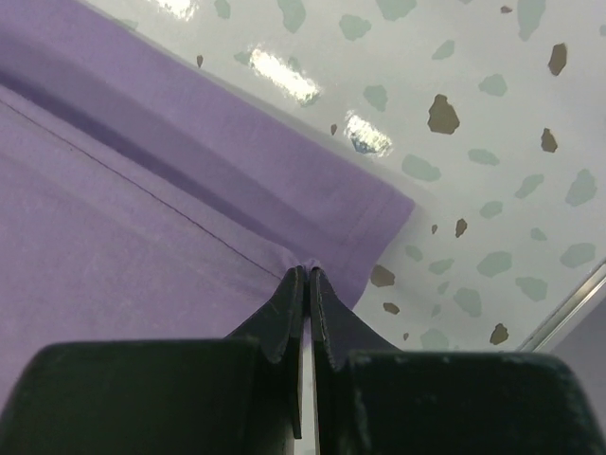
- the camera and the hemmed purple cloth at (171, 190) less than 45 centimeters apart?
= Yes.
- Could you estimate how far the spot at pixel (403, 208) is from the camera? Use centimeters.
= 19.7
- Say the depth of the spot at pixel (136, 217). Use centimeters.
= 20.0
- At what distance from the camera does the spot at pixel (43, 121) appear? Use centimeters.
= 18.7
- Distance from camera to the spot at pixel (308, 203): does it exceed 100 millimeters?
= Yes.
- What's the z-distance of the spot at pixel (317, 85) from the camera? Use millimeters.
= 182
